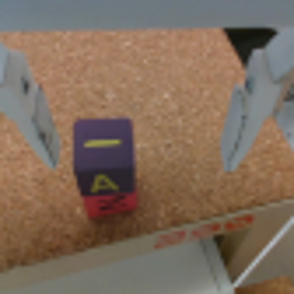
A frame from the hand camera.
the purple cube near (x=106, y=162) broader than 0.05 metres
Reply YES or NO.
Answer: NO
